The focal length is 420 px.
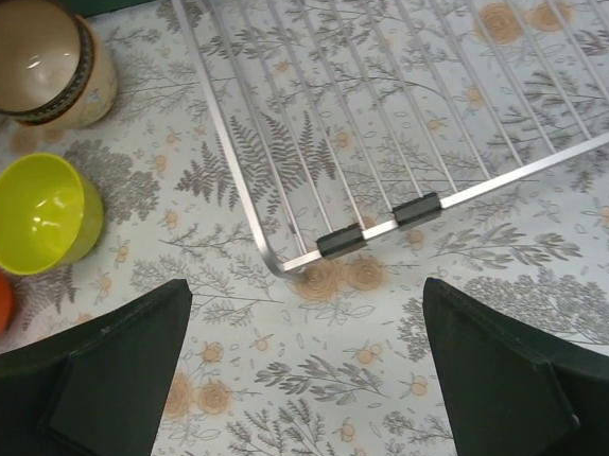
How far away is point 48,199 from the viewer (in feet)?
1.39

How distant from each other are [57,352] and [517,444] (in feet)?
0.31

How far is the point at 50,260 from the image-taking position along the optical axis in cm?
40.6

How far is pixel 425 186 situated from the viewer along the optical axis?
345mm

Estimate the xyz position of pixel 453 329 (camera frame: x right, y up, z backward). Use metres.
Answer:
(0.042, -0.029, -0.116)

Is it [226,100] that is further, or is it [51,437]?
[226,100]

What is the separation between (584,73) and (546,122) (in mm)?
48

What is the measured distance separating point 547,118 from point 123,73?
1.342 feet

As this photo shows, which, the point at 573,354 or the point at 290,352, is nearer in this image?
the point at 573,354

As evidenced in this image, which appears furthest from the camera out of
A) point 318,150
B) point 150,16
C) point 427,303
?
point 150,16

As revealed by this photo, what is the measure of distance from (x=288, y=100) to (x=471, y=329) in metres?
0.33

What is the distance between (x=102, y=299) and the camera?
0.41m

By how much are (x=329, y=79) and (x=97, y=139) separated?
0.820ft

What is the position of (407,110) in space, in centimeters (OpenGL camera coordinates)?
(8.9, 10.1, -35.9)

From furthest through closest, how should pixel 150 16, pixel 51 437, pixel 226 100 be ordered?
pixel 150 16 → pixel 226 100 → pixel 51 437

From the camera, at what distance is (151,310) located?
114 millimetres

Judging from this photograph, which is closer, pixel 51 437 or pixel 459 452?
pixel 51 437

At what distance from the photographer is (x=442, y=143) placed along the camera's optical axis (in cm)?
34.7

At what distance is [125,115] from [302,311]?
0.27m

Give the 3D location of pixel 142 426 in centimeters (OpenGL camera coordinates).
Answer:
(-4.2, -5.2, -10.8)

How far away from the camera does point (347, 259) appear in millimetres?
352

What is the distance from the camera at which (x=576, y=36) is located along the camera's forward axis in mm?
334

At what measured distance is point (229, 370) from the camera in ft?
1.19
